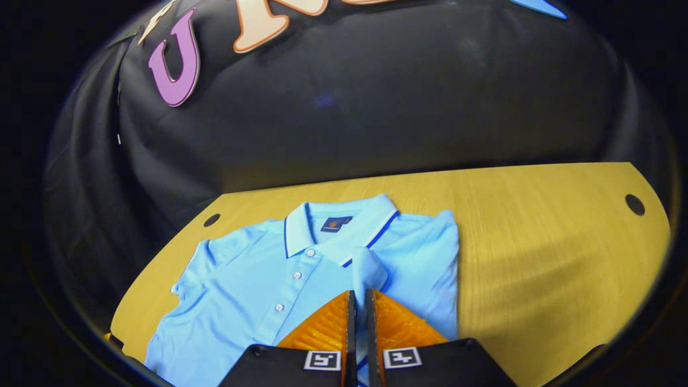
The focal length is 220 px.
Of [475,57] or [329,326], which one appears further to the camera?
[475,57]

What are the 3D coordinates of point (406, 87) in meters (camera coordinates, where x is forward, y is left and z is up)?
(0.259, -0.086, 0.174)

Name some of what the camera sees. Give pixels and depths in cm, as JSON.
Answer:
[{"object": "shirt", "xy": [254, 286], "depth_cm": 22.1}]

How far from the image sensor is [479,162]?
0.981ft

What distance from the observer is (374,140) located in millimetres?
332

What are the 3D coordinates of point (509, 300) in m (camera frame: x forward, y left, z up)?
(0.112, -0.135, -0.101)

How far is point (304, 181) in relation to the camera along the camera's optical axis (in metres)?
0.439

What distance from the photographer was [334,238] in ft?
0.851

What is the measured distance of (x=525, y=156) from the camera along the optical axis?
0.257 meters

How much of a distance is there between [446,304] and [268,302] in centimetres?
18.0

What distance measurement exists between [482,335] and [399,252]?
0.126 m

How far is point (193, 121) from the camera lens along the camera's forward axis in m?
0.374

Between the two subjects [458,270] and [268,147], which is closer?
[458,270]

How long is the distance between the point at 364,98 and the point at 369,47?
9.2 centimetres

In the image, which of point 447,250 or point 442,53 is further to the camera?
point 442,53

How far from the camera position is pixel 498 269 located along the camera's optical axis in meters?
0.144

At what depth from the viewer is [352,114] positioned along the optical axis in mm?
311

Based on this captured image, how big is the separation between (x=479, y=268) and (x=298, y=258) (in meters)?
0.206
